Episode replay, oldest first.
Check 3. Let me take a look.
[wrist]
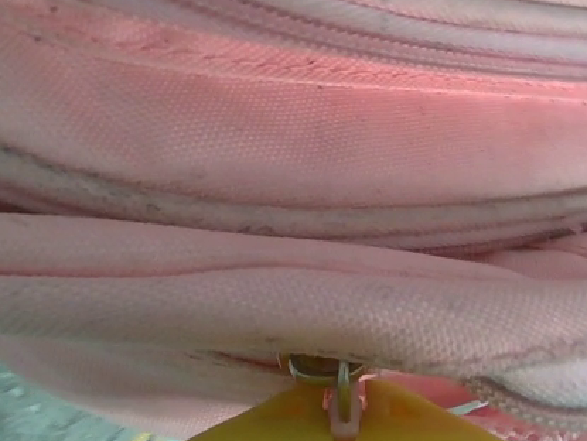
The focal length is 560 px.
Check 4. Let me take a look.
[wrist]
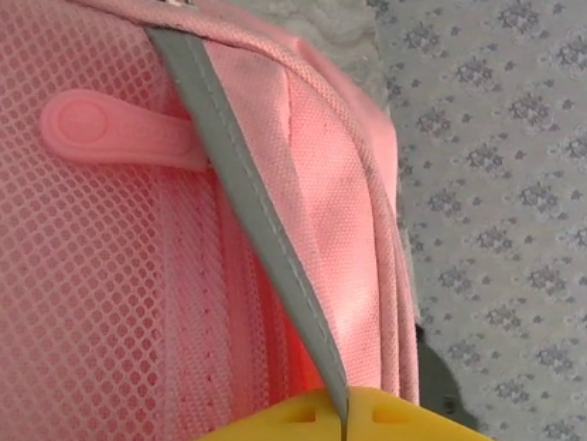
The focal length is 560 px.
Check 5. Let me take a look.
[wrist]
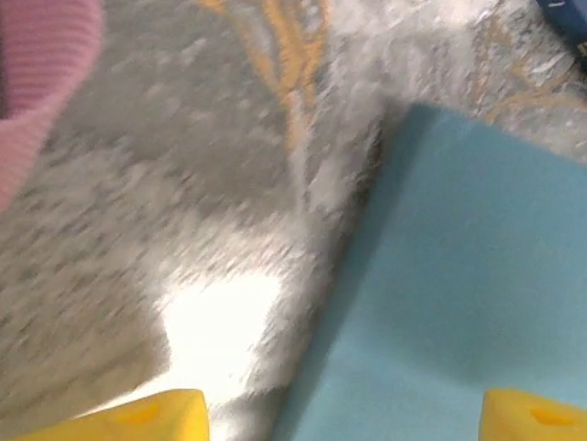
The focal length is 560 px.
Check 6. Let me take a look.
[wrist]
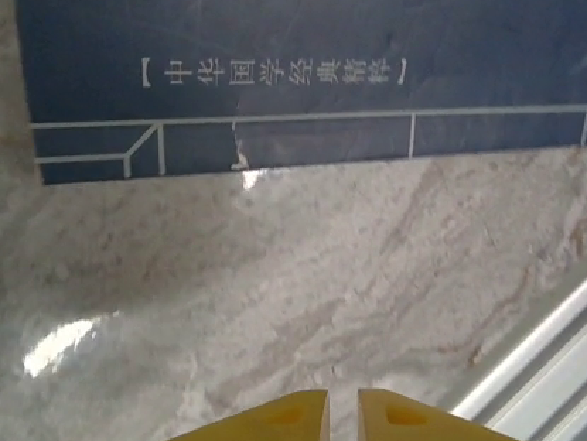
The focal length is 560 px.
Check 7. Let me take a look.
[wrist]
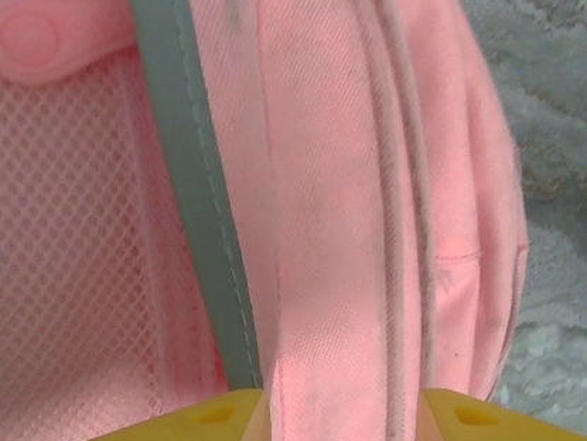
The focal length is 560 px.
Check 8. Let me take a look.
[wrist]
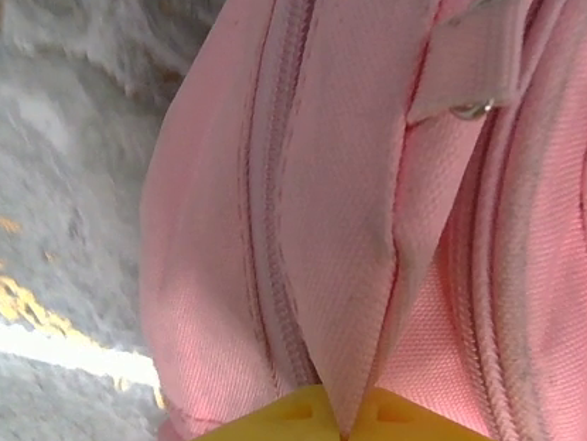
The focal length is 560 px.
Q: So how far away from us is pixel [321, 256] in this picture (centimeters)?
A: I'd say 7.8 centimetres.
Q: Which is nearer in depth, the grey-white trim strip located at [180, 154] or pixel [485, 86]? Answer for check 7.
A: That's the grey-white trim strip located at [180, 154].
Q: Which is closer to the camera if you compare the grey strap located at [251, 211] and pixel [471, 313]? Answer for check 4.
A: The grey strap located at [251, 211], I think.
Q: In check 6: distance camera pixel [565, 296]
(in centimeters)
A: Depth: 16.1 centimetres.
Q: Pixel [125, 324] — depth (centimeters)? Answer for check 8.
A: I'd estimate 18.6 centimetres.
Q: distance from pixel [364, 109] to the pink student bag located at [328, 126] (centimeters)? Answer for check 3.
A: Roughly 0.6 centimetres.
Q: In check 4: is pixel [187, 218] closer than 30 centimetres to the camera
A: yes
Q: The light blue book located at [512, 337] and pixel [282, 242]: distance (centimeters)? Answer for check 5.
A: Looks like 4.7 centimetres.
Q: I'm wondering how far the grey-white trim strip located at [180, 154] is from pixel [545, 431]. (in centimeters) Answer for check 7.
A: Somewhere around 7.3 centimetres.
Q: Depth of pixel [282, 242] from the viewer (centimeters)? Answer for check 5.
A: Pixel [282, 242] sits about 10.6 centimetres away.
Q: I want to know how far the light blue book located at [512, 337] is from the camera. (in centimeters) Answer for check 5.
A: I'd estimate 10.1 centimetres.
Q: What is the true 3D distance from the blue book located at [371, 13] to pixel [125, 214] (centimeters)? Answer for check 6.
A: Roughly 5.8 centimetres.
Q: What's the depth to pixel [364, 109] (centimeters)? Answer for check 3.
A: Roughly 8.0 centimetres.
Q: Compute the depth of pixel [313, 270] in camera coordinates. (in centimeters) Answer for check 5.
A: Looks like 11.1 centimetres.
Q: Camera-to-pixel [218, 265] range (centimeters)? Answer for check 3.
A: The camera is 6.8 centimetres from pixel [218, 265].
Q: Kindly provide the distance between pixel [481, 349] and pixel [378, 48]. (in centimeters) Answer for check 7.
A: Best guess: 11.0 centimetres.
